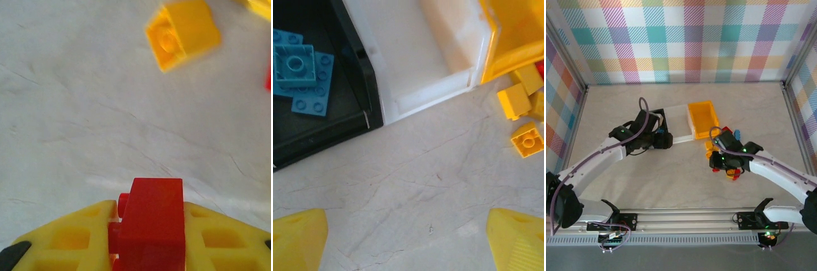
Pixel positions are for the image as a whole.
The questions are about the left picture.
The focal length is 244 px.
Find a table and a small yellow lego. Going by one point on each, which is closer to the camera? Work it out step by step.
Table: pixel (40, 97), depth ≈ 21.1 cm
Small yellow lego: pixel (183, 32), depth ≈ 13.8 cm
Comparison: 13.8 < 21.1
Closer to the camera: small yellow lego
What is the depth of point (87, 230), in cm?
7.0
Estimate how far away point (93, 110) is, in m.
0.196
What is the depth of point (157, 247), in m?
0.065
